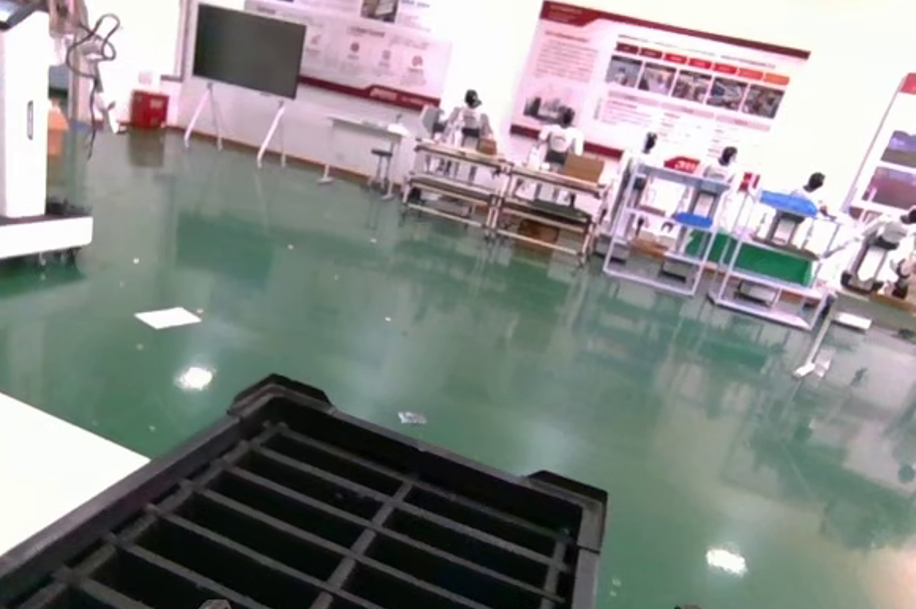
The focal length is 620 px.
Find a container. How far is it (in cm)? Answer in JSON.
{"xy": [381, 541], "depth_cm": 47.3}
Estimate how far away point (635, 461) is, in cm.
257.2
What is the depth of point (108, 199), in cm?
449.5
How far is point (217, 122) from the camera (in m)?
7.025
